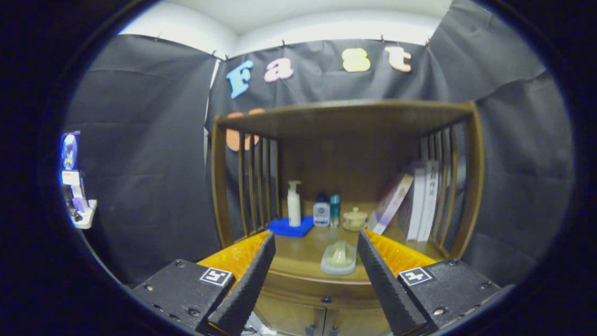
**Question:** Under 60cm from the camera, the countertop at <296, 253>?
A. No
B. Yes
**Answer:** B.

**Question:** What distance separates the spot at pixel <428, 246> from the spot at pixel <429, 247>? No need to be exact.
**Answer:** 1cm

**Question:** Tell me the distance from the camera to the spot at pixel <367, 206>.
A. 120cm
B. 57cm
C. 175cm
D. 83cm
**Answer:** B.

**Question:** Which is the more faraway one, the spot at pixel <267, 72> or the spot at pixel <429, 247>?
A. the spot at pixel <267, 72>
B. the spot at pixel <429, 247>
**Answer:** A.

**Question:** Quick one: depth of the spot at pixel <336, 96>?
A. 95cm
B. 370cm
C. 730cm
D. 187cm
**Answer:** A.

